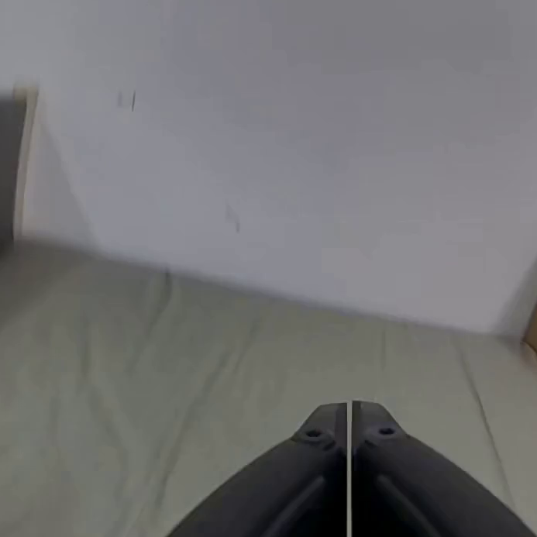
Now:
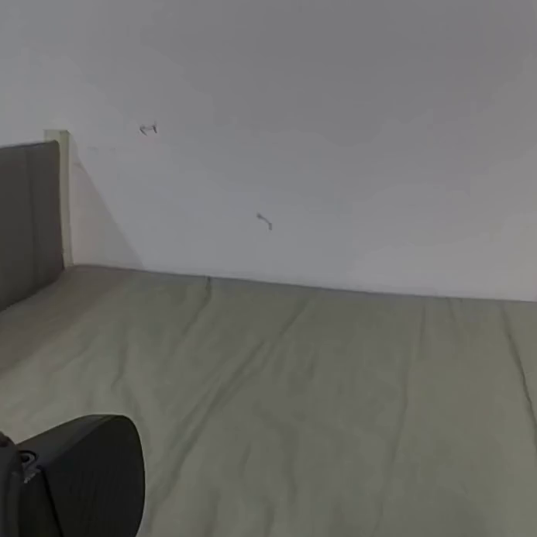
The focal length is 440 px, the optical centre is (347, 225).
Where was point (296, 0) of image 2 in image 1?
[305, 1]
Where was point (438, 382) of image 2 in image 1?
[405, 409]
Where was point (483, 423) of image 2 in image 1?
[450, 454]
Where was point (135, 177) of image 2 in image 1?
[103, 153]
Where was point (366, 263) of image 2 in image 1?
[329, 277]
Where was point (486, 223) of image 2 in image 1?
[450, 253]
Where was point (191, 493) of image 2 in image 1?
[178, 519]
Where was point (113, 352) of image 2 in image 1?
[74, 348]
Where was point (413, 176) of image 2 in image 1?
[389, 198]
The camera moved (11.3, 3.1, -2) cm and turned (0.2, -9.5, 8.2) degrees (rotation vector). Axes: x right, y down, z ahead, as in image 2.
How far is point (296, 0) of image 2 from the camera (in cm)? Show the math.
Same point in image 1: (305, 1)
Lens distortion: too large to triangulate
Depth by eye ≈ 101.7 cm
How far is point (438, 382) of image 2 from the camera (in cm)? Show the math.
Same point in image 1: (405, 409)
Lens distortion: too large to triangulate
Depth by eye ≈ 74.8 cm
